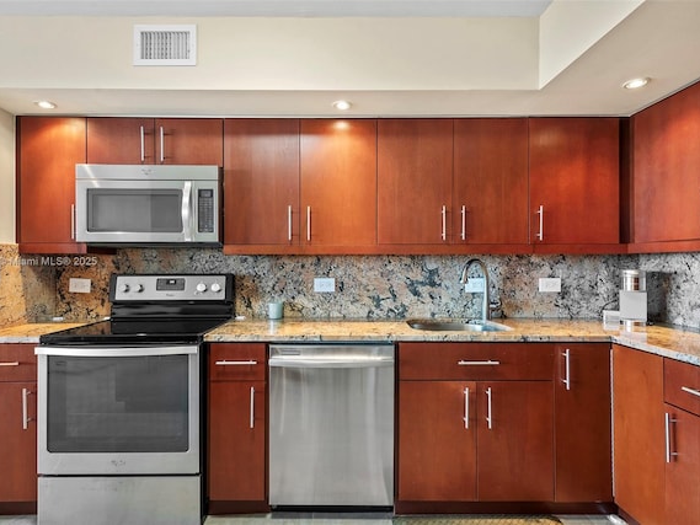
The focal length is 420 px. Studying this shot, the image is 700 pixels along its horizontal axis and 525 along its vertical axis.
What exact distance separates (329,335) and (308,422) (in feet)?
1.45

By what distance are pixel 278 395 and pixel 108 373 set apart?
823 mm

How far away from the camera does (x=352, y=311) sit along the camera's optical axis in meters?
2.79

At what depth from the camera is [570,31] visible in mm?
1887

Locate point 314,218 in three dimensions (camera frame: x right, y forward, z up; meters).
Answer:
(-0.21, 2.49, 0.26)

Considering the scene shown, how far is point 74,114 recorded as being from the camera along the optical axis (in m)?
2.40

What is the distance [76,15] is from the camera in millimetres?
2061

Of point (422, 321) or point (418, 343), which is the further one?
point (422, 321)

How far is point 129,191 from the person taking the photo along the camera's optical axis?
7.67ft

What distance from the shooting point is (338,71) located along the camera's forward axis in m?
2.11

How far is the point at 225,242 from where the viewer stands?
248cm

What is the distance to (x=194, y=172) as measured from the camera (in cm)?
236

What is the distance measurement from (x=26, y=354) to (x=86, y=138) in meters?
1.24

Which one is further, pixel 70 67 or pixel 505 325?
pixel 505 325

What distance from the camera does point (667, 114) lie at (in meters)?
2.27

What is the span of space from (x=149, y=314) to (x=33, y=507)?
1.11 m

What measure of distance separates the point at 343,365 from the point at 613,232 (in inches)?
69.9

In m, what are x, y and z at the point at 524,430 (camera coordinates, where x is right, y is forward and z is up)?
(0.86, 2.13, -0.83)

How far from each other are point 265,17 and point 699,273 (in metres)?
2.64

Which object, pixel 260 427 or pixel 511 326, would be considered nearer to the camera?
pixel 260 427

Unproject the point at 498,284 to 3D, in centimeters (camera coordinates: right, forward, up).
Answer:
(97, 282, -15)
